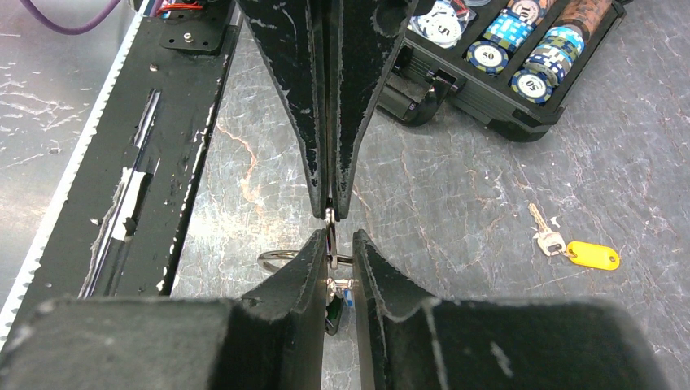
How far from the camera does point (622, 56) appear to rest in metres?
0.423

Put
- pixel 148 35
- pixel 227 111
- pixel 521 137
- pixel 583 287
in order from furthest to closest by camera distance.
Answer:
pixel 148 35, pixel 227 111, pixel 521 137, pixel 583 287

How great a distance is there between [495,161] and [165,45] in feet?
1.276

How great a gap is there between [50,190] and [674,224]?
60.6cm

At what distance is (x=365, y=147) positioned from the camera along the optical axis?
1.198 ft

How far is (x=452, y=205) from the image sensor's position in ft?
1.123

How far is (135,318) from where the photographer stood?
0.033 meters

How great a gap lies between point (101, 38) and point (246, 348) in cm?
50.7

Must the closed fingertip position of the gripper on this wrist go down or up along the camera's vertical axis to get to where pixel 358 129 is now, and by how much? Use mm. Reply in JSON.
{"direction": "up", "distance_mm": 37}

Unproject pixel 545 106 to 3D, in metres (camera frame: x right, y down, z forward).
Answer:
(0.190, -0.085, 0.328)

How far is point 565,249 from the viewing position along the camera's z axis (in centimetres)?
32.6

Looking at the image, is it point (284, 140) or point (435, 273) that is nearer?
point (435, 273)

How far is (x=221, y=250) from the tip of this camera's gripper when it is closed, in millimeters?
205

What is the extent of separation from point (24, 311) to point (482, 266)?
0.395 metres

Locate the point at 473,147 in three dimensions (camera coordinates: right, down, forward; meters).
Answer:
(0.136, -0.051, 0.368)

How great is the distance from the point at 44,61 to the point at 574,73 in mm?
570

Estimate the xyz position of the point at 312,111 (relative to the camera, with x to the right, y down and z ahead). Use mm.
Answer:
(-9, -24, 100)

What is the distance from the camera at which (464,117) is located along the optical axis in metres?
0.383

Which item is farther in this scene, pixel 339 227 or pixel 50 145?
pixel 50 145

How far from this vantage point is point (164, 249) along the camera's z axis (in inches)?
12.56

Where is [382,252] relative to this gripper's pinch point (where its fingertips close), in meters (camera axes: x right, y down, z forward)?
(0.038, 0.035, 0.173)

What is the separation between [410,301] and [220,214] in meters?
0.290

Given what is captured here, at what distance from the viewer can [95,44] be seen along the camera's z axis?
1.344ft

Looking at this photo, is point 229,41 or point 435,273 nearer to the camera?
point 435,273

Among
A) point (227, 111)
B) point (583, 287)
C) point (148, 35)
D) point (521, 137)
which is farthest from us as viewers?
point (148, 35)

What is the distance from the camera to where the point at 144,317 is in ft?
0.108

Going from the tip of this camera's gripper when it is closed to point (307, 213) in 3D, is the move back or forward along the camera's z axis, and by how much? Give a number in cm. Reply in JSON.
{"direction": "forward", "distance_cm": 18.6}
